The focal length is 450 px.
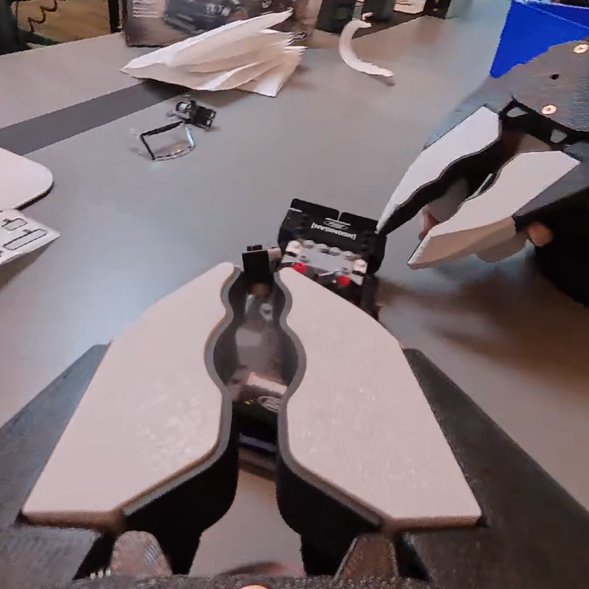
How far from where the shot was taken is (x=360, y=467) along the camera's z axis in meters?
0.070

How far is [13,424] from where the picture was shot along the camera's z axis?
72mm

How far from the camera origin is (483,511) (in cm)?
6.5

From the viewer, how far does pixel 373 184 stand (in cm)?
39.7

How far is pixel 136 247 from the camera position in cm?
28.0

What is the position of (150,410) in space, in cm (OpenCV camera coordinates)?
(-2.6, 2.0, 7.7)

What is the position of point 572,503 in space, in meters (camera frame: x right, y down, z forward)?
(0.040, 0.031, 0.069)

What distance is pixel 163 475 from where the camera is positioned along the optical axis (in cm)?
6.6

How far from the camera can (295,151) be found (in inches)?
16.49

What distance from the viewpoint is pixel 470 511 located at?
6.5 cm

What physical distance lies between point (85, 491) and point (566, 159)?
0.261 meters

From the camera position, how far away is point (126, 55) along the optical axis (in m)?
0.537

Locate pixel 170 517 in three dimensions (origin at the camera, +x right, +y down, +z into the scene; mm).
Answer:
(-19, 33, 65)
